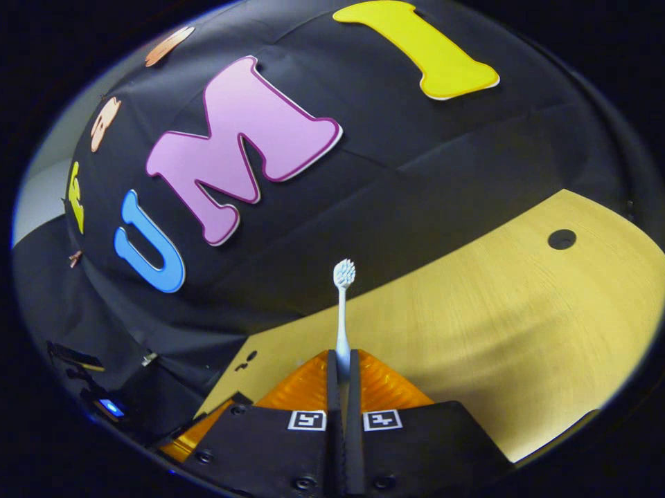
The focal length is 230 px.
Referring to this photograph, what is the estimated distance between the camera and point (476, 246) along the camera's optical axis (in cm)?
38.3

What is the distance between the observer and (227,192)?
0.37 metres

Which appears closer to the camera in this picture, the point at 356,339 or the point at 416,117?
the point at 416,117

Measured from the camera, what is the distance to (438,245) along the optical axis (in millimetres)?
413

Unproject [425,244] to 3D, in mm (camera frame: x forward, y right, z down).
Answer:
(414, 184, -11)

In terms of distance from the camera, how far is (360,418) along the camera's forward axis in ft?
0.21

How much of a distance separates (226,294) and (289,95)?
55.0 centimetres

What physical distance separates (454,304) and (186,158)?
21.98 inches

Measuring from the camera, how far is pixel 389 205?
0.36m

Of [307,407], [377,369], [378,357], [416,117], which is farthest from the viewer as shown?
[378,357]

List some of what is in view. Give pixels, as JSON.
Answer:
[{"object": "toothbrush", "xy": [341, 311]}]

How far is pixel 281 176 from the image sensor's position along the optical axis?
344 millimetres

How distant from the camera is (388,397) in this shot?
0.255 ft

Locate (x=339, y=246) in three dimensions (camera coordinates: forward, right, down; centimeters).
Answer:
(42.7, 1.4, -0.5)

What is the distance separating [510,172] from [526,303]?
10.58 inches

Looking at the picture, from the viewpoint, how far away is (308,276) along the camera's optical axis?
1.595ft

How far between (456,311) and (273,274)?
1.251 feet

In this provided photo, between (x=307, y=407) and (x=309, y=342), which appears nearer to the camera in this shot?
(x=307, y=407)
